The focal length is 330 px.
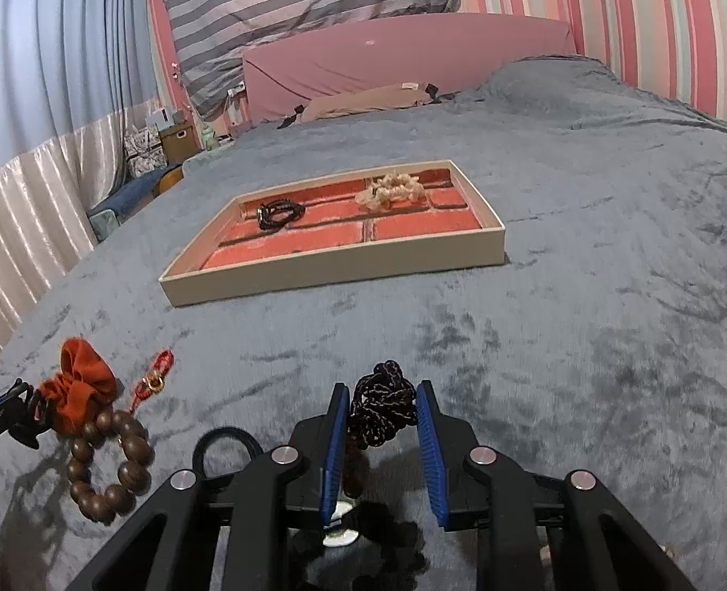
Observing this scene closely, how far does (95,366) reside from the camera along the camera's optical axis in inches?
8.17

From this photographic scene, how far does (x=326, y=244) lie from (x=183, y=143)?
2.207 meters

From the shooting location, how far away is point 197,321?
28.8cm

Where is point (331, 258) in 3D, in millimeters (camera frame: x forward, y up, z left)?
(275, 31, 27)

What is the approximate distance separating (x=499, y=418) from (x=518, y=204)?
299mm

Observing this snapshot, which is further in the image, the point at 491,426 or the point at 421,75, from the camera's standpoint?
the point at 421,75

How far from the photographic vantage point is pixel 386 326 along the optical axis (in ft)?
0.777

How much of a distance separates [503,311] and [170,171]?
216.6 cm

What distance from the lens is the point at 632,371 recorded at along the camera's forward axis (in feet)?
0.526

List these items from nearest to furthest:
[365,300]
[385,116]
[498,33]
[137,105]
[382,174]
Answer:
[365,300], [382,174], [385,116], [498,33], [137,105]

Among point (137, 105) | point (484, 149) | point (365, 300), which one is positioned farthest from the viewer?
point (137, 105)

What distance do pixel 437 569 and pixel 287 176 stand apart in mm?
687

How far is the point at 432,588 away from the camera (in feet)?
0.330

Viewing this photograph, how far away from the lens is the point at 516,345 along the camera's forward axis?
0.202 meters

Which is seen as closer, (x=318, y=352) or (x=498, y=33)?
(x=318, y=352)

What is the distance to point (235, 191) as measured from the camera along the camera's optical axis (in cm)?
65.2

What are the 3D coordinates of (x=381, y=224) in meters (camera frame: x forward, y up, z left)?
(0.374, 0.080, -0.020)

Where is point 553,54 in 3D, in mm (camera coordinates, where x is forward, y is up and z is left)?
(1243, 1327, -1002)

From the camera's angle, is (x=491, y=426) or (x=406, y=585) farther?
(x=491, y=426)

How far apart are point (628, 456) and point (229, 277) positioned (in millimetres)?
330

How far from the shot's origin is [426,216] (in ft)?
1.228

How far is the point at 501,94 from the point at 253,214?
4.330 feet

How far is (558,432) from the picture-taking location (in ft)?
0.484
